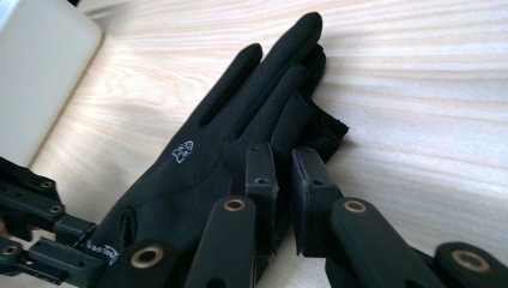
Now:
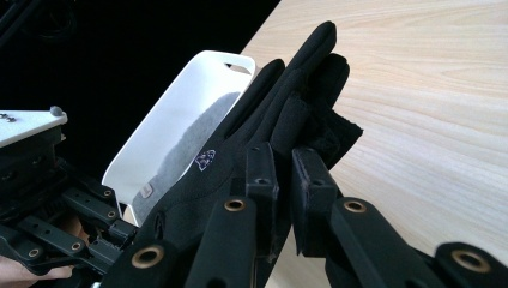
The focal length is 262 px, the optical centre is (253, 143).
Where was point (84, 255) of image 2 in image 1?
moved
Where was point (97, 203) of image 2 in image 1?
moved
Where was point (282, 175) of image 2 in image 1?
on the gripper
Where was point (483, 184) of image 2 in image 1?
[205, 22]
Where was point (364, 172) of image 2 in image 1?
[145, 51]
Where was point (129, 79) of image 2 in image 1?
out of view
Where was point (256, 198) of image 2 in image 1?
on the gripper
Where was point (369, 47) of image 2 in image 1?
out of view
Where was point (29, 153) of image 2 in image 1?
out of view
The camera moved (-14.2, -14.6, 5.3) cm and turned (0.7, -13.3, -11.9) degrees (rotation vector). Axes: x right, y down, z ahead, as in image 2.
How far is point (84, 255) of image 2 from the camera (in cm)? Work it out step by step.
Match in image 1: it moved, so can't triangulate
Depth ≈ 17.2 cm
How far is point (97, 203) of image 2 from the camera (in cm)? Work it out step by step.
Match in image 1: it moved, so can't triangulate
Depth ≈ 20.0 cm
